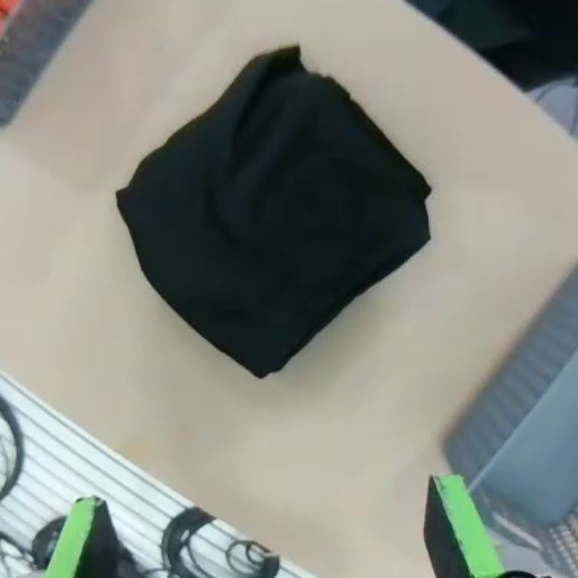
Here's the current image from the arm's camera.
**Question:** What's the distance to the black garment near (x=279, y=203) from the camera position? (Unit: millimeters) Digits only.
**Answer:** 483

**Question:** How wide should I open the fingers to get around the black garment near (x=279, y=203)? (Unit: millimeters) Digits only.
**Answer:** 257

